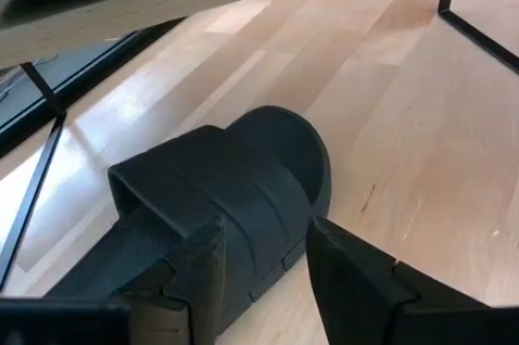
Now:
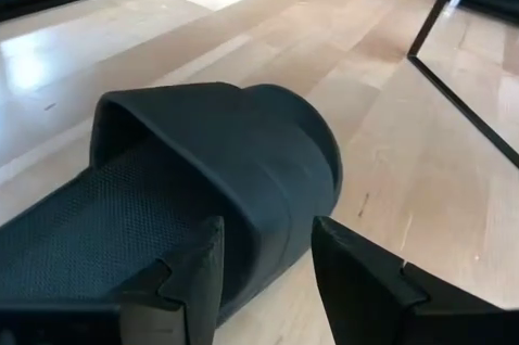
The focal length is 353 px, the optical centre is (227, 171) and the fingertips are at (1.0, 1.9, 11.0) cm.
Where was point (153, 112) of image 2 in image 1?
[137, 180]
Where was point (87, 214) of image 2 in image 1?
[123, 254]
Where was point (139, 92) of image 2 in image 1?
[131, 159]
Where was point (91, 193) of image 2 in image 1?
[123, 238]
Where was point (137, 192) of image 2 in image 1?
[155, 231]
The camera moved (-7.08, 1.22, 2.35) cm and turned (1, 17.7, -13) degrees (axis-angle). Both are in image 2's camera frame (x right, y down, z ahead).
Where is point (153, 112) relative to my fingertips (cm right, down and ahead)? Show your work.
In image 1: (137, 180)
Lens distortion: small
With the camera's turn undone = (137, 180) rotated by (-1, -17.7, 13) degrees = (7, 151)
Shift in x = 7 - 153 = -146 px
Pixels from centre = 7 - 227 = -220 px
Depth = (focal length × move right - pixels from centre × move ahead) / shift = (353 × (-7.08) - (-220) × 2.35) / (-146) = (-2499.24 - (-517)) / (-146) = -1982.24 / (-146) = 13.6 cm
Right of the camera = (x - centre x) × depth / focal length = (153 - 227) × 13.6 / 353 = -2.9 cm
Down from the camera = (y - centre y) × depth / focal length = (112 - 171) × 13.6 / 353 = -2.3 cm
Offset = (right, down, depth) - fingertips = (-2.9, -2.3, 13.6) - (1.0, 1.9, 11.0) = (-3.9, -4.2, 2.6) cm
Between the fingers? no
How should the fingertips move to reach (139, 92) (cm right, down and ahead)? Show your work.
In image 1: (131, 159)
Lens distortion: small
With the camera's turn undone = (131, 159) rotated by (-1, -17.7, 13) degrees = (5, 126)
Shift in x = 5 - 139 = -134 px
Pixels from centre = 5 - 227 = -222 px
Depth = (focal length × move right - pixels from centre × move ahead) / shift = (353 × (-7.08) - (-222) × 2.35) / (-134) = (-2499.24 - (-521.7)) / (-134) = -1977.54 / (-134) = 14.8 cm
Right of the camera = (x - centre x) × depth / focal length = (139 - 227) × 14.8 / 353 = -3.7 cm
Down from the camera = (y - centre y) × depth / focal length = (92 - 171) × 14.8 / 353 = -3.3 cm
Offset = (right, down, depth) - fingertips = (-3.7, -3.3, 14.8) - (1.0, 1.9, 11.0) = (-4.7, -5.2, 3.8) cm
Between the fingers? no
